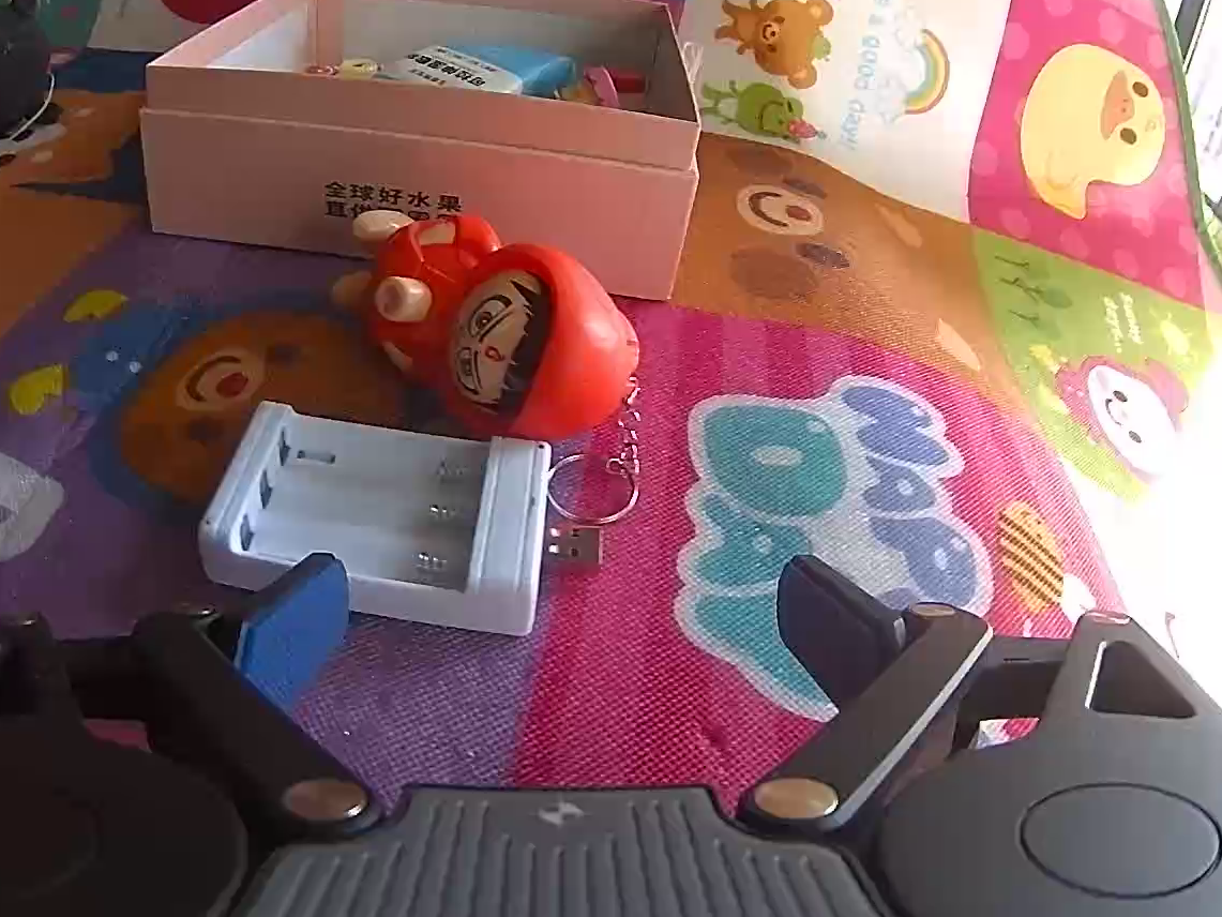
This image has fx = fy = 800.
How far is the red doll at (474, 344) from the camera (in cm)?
21.0
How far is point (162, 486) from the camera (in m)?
0.191
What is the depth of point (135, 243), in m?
0.278
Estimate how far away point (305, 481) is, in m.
0.191
